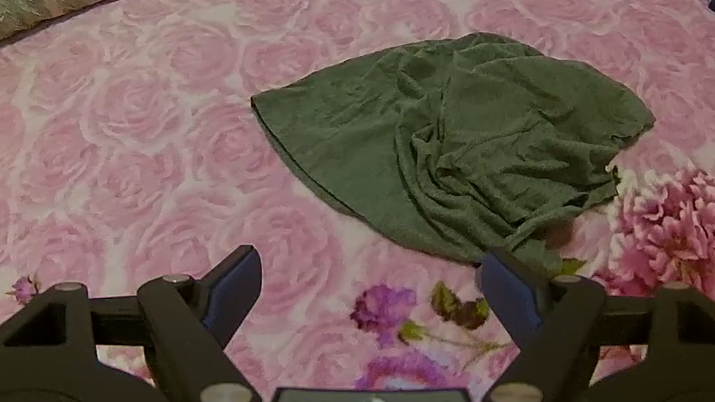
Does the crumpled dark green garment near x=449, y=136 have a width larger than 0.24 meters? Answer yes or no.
yes

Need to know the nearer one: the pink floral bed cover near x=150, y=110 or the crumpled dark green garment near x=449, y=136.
crumpled dark green garment

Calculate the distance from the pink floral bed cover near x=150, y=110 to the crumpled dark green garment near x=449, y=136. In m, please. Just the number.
0.358

